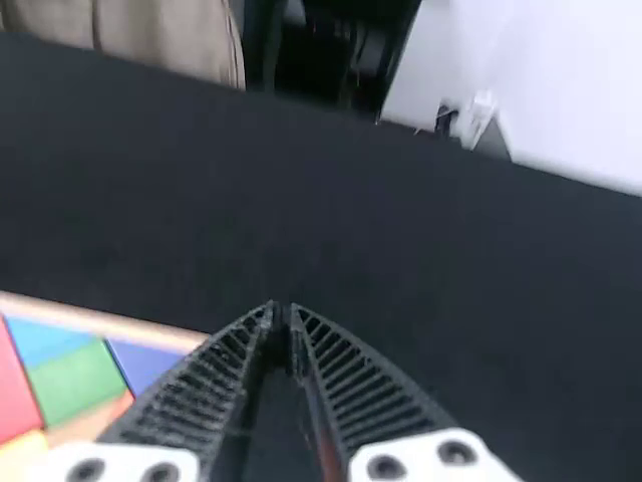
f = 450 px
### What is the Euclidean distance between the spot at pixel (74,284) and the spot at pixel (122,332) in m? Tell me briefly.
approx 0.045 m

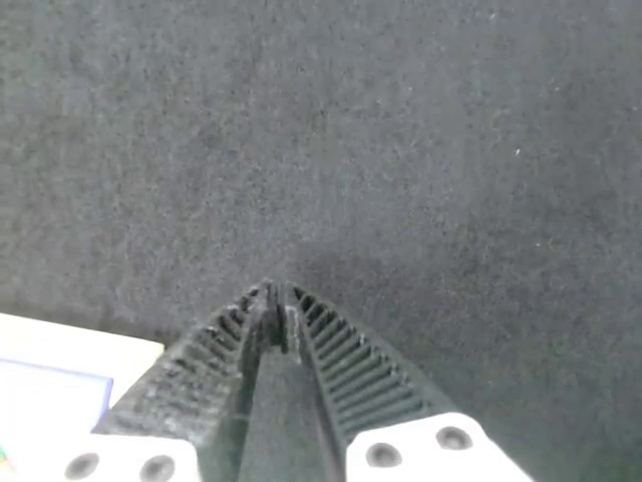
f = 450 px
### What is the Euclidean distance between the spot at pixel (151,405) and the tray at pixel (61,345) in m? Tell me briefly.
approx 0.069 m

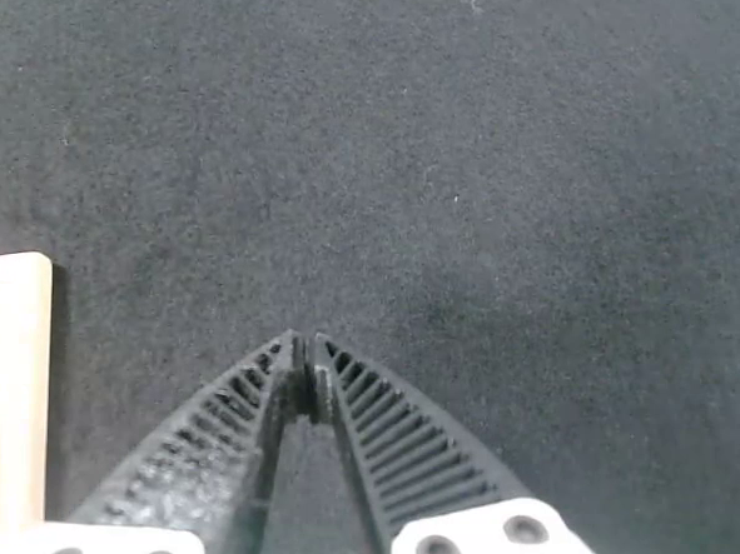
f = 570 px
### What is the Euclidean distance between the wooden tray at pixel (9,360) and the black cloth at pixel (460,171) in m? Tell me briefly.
approx 0.162 m

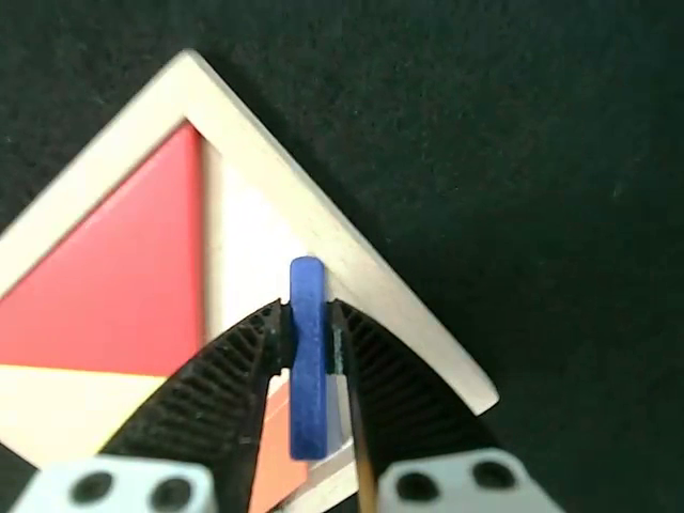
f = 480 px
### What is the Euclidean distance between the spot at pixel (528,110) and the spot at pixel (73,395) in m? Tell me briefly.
approx 0.150 m

